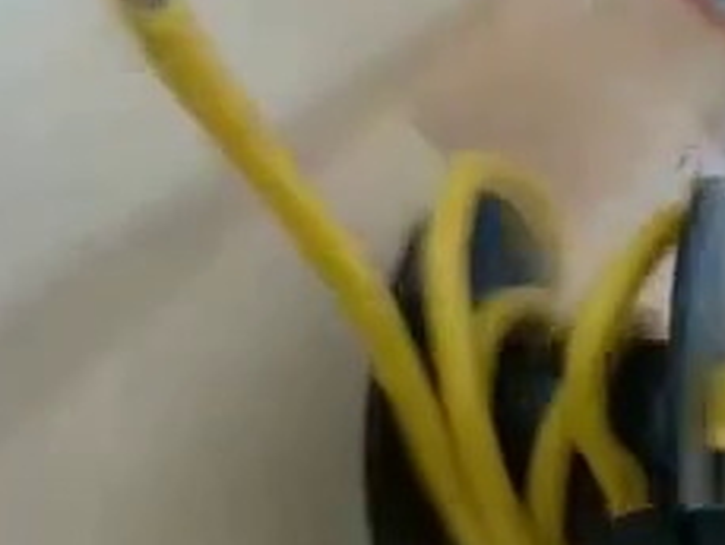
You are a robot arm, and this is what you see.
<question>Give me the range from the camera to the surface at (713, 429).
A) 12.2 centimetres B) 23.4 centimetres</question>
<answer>A) 12.2 centimetres</answer>
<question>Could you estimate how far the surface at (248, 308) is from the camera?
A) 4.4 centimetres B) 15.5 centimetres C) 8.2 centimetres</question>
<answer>B) 15.5 centimetres</answer>
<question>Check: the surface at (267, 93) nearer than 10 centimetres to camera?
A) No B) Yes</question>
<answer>A) No</answer>
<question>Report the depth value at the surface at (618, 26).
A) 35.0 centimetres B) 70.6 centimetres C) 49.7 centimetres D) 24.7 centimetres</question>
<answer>D) 24.7 centimetres</answer>
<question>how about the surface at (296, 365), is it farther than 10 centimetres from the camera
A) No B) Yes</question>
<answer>B) Yes</answer>
